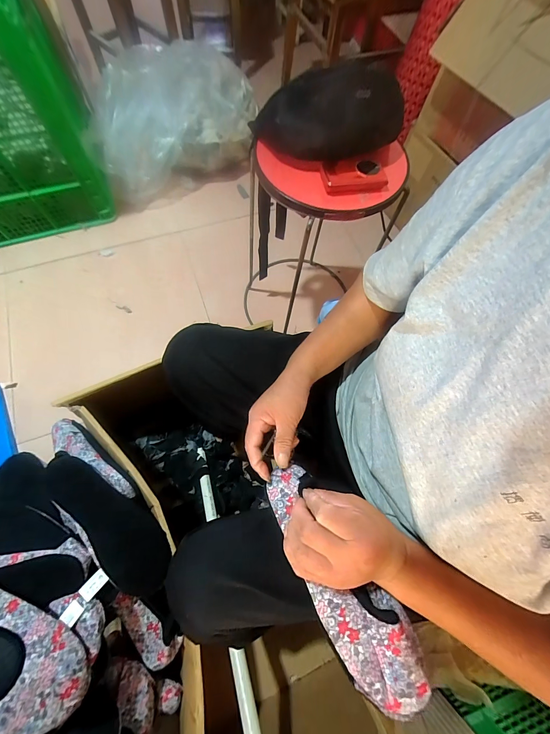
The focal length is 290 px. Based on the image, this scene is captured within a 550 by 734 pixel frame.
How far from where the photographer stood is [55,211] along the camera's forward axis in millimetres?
1038

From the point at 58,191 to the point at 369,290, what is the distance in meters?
1.16

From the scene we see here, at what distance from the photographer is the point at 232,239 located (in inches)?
46.95

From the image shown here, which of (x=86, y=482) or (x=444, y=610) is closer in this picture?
(x=444, y=610)

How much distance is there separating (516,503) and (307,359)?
24.8cm

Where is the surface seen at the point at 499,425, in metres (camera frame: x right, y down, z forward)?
(0.171, 0.045, 0.225)

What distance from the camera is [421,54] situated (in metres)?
0.98

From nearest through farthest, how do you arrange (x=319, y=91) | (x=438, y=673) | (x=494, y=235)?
(x=494, y=235), (x=438, y=673), (x=319, y=91)

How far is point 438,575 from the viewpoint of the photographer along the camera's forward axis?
0.29m

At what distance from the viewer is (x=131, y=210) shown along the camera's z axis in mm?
1160

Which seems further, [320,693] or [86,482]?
[320,693]

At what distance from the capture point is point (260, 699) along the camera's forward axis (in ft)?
1.99

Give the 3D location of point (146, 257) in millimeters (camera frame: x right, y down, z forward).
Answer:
(-496, -422, 1123)

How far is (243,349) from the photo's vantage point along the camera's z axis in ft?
1.53

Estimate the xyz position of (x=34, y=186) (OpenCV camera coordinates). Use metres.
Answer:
(-0.799, -0.598, 0.964)

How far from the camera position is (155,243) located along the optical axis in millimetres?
1125

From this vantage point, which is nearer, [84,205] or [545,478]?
[545,478]

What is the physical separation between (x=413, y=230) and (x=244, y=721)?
0.71m

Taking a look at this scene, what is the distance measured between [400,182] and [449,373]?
1.378 ft

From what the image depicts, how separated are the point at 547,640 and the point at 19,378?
1191mm

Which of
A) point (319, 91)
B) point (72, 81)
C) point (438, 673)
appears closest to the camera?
point (438, 673)

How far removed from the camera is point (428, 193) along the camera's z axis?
94.8cm

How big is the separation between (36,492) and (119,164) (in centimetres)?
107.4
